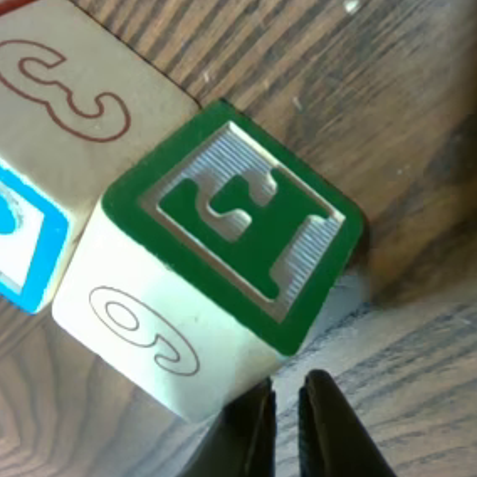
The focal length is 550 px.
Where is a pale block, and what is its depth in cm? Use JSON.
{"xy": [219, 241], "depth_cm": 7.5}
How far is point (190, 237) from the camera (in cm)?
7.3
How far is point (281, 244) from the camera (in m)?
0.078
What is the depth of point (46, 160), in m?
0.072
